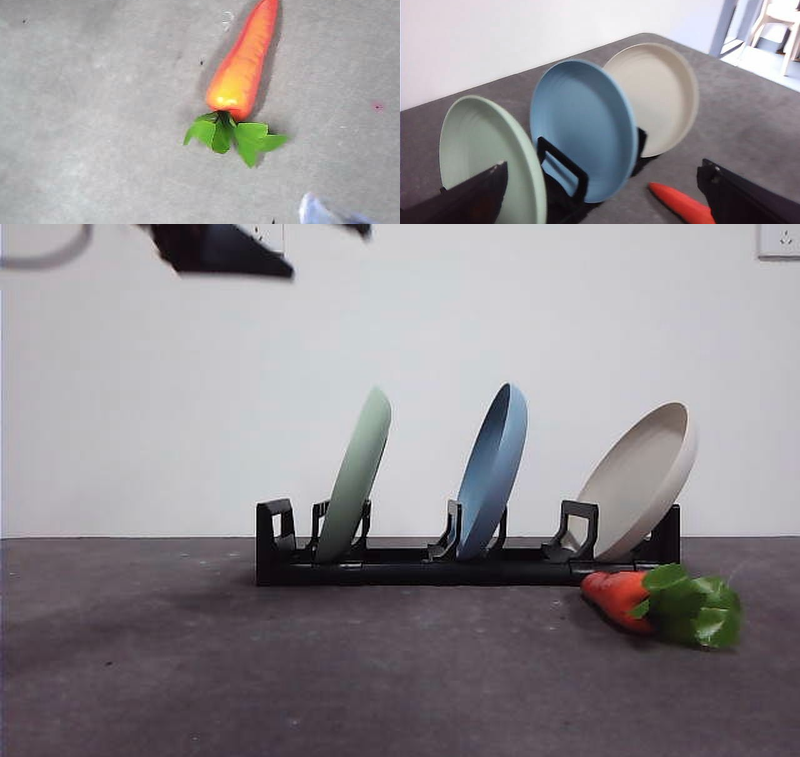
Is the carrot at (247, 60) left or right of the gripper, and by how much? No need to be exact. right 9 cm
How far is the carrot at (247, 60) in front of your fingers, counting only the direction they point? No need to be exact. 27 cm
